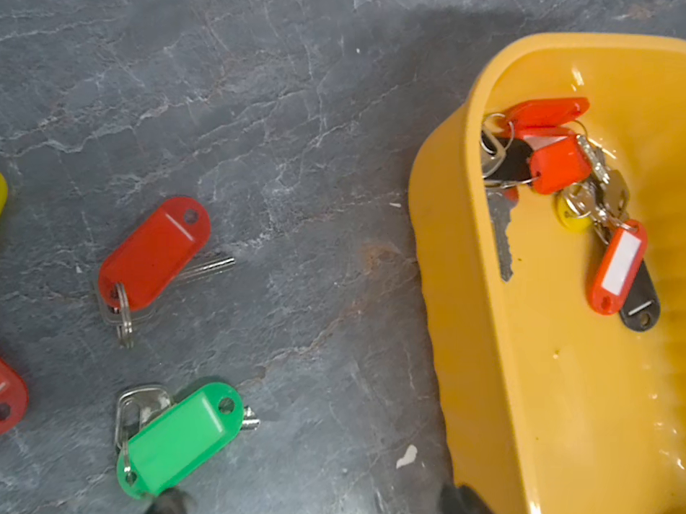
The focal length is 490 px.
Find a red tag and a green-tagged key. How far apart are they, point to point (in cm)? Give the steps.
Red tag: pixel (167, 239), depth ≈ 18.9 cm
Green-tagged key: pixel (186, 435), depth ≈ 18.0 cm
Gap across the image ≈ 6.8 cm
Depth gap = 18.9 − 18.0 = 0.9 cm
Straight-line distance = √(gap across the image² + depth gap²) = √(6.8² + 0.9²) = 6.9 cm
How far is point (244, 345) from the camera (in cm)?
19.6
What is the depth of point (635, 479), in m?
0.248
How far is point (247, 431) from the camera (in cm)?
19.1
